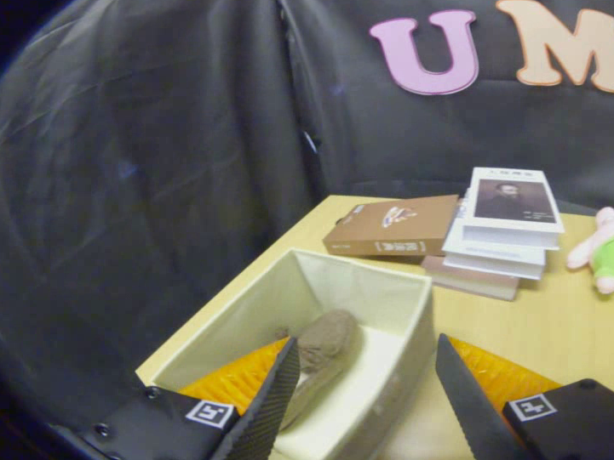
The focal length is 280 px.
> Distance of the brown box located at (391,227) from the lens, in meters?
Roughly 0.521 m
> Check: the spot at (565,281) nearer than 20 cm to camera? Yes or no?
No
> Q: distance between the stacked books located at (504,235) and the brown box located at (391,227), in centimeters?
Roughly 21.9 cm
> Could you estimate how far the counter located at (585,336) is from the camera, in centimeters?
Roughly 21.8 cm
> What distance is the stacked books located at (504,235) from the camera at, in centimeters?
Roughly 35.3 cm
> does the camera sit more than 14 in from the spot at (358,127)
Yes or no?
Yes
